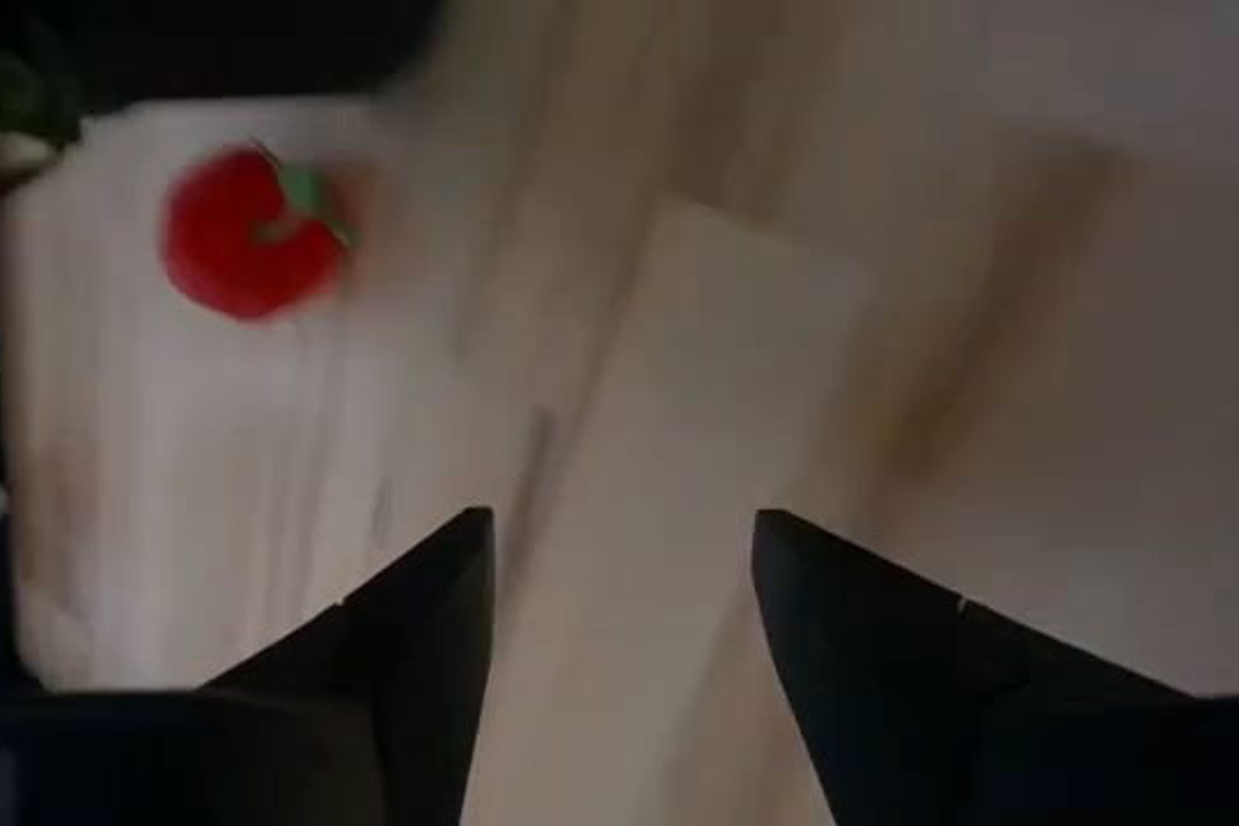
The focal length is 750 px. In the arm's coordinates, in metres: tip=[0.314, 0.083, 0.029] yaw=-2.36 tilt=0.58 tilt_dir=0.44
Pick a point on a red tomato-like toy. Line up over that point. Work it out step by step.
Red tomato-like toy: at (255, 239)
Spot straight below the gripper: (725, 488)
Gap right in the picture: about -0.099 m
Gap up in the picture: about 0.049 m
Picture right, in the arm's axes = (cos(yaw), sin(yaw)) = (cos(-2.36), sin(-2.36)) = (-0.710, -0.704)
Picture up, in the arm's axes = (-sin(yaw), cos(yaw)) = (0.704, -0.710)
Move = gap right * picture right + gap up * picture up = -0.099 * (-0.710, -0.704) + 0.049 * (0.704, -0.710) = (0.105, 0.035) m
New position = tip + move = (0.314, 0.083) + (0.105, 0.035) = (0.419, 0.118) m
Length of the move = sqrt(0.105^2 + 0.035^2) = 0.111 m
Lined up to begin with (within 0.02 m)? 0.111 >= 0.02, so no
